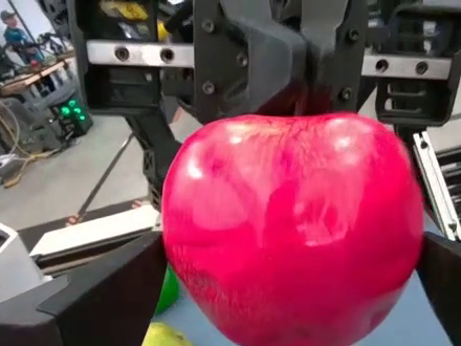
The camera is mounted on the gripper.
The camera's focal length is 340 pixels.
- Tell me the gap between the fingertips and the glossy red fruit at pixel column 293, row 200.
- Around 0.037 m.
